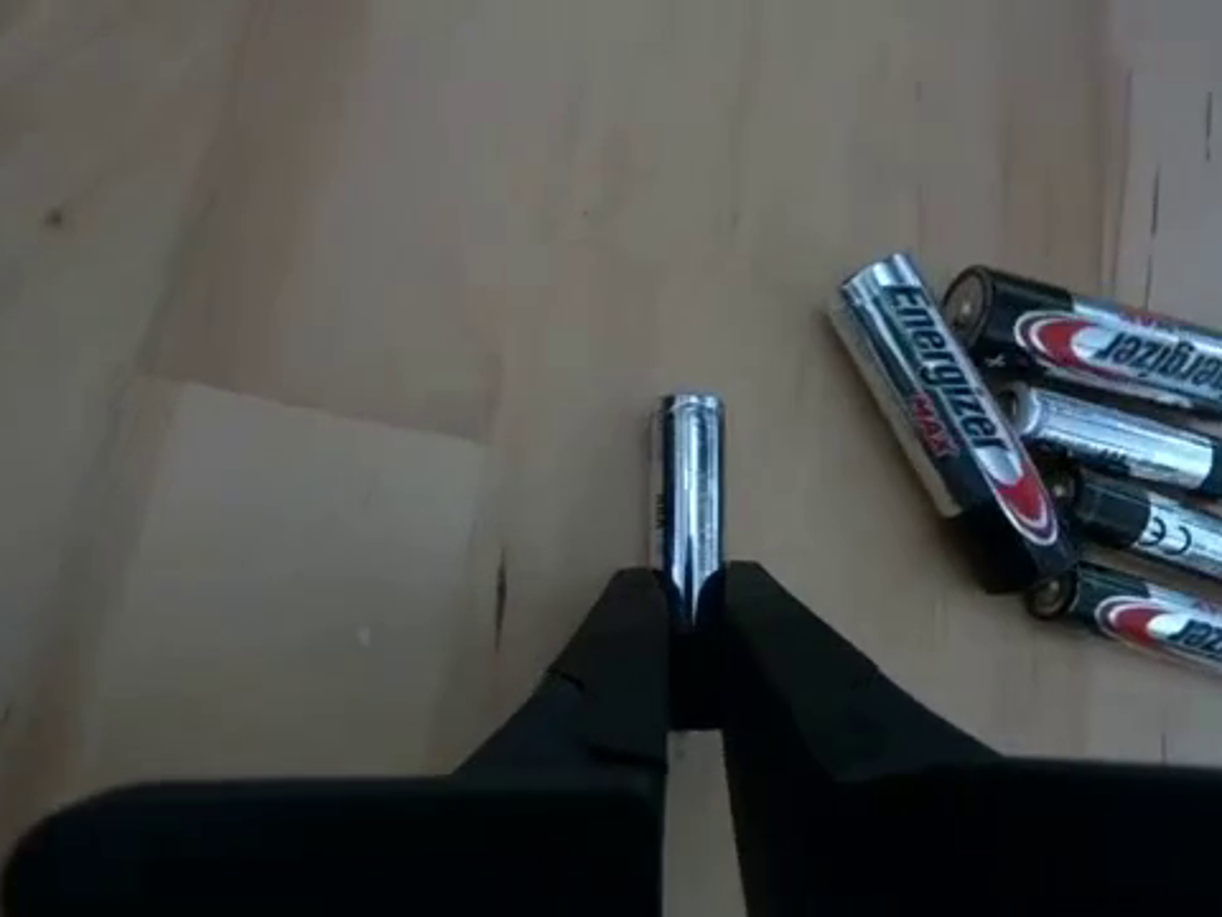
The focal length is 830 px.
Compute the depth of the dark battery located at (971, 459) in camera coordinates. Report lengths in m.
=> 0.109
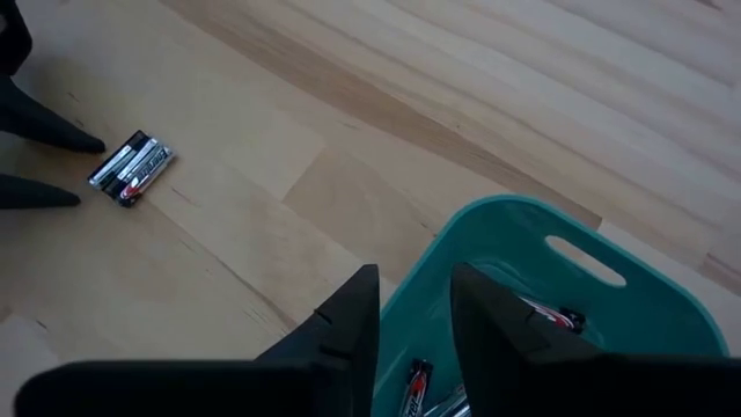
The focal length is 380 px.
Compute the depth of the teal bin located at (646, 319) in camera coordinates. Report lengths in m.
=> 0.146
